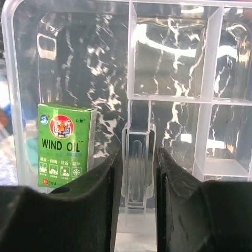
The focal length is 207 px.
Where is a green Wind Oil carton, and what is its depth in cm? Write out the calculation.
Pixel: (66, 144)
Opposite edges: (37, 144), (92, 148)
Span in pixels = sqrt((92 - 37)**2 + (148 - 144)**2) = 55 px
Real span ~ 3.4 cm
Distance from the camera = focal length * real span / span in pixels = 207 * 3.4 / 55 = 12.8 cm
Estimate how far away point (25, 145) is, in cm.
13.2
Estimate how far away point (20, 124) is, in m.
0.130
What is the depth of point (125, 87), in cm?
31.0
